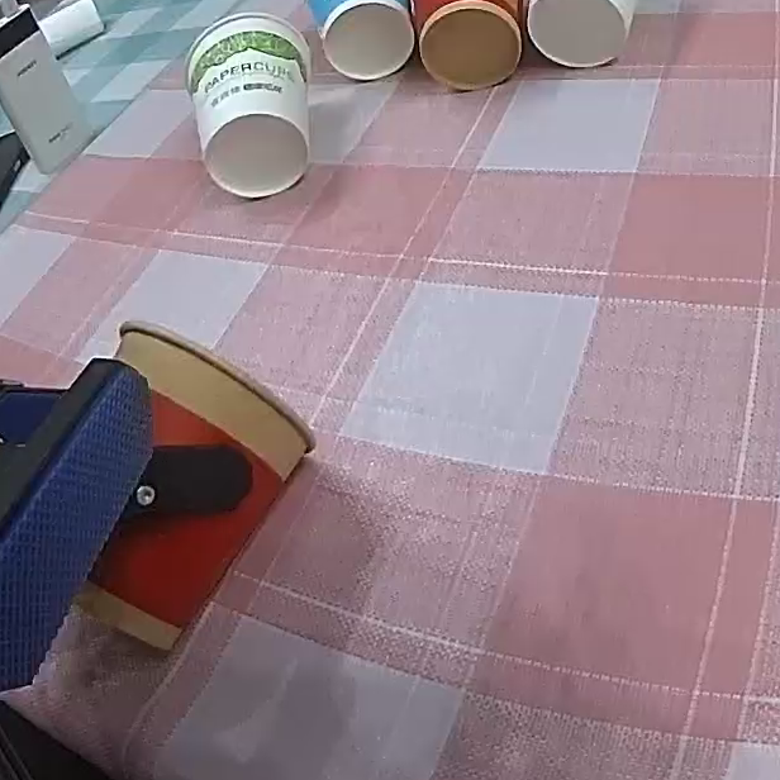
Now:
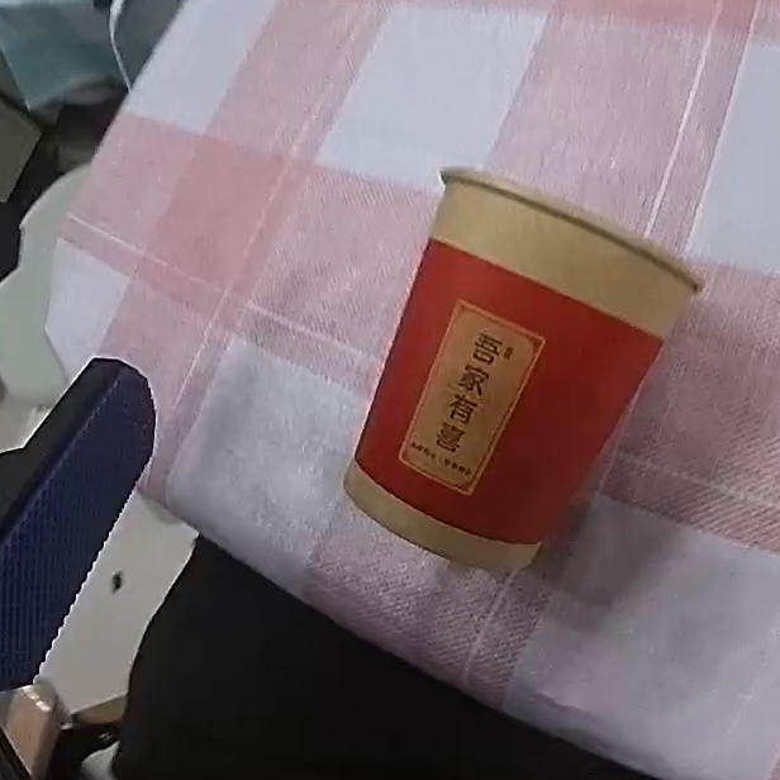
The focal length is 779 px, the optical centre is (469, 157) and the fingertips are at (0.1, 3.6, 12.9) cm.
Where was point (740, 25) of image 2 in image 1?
[415, 270]
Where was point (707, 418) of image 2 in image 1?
[337, 558]
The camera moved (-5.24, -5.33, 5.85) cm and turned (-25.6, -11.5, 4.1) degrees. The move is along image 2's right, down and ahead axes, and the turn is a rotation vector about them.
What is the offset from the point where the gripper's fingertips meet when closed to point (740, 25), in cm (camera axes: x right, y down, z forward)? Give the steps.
Match in image 1: (415, 270)
Lens distortion: too large to triangulate
Estimated depth ≈ 25.4 cm
Right of the camera ≈ 9.3 cm
Down from the camera ≈ -4.5 cm
From the fingertips = (right, down, depth) - fingertips = (9.3, -4.5, 25.4) - (0.1, 3.6, 12.9) = (9.2, -8.1, 12.5) cm
If I closed now, would that point be between the fingertips? no
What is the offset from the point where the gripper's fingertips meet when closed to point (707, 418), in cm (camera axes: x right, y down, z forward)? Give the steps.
Match in image 1: (337, 558)
Lens distortion: too large to triangulate
Estimated depth ≈ 20.0 cm
Right of the camera ≈ 6.6 cm
Down from the camera ≈ 7.2 cm
From the fingertips = (right, down, depth) - fingertips = (6.6, 7.2, 20.0) - (0.1, 3.6, 12.9) = (6.5, 3.6, 7.1) cm
If I closed now, would that point be between the fingertips? no
